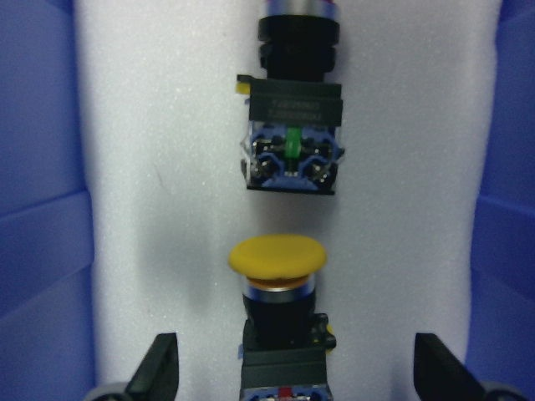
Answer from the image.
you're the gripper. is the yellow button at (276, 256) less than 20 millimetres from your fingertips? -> no
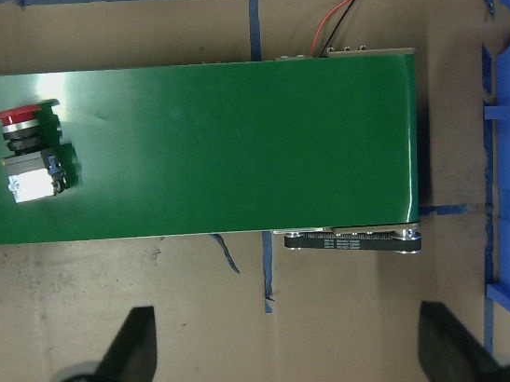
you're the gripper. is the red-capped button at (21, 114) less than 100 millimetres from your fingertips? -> no
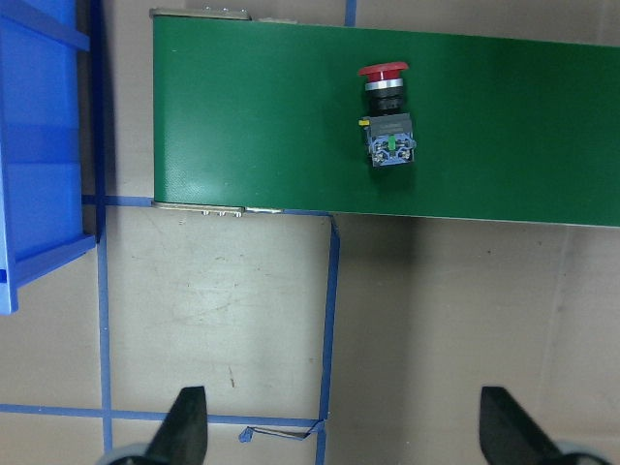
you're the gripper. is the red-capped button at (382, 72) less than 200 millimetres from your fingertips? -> no
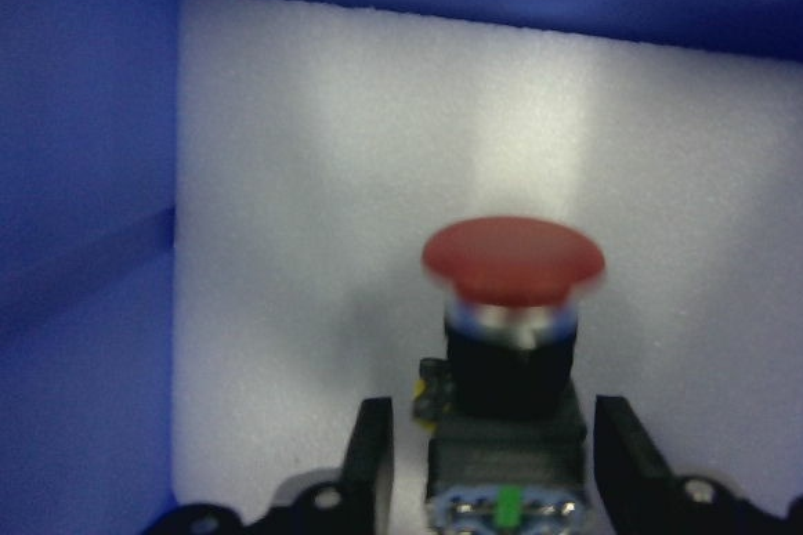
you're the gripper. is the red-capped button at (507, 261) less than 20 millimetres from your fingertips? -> no
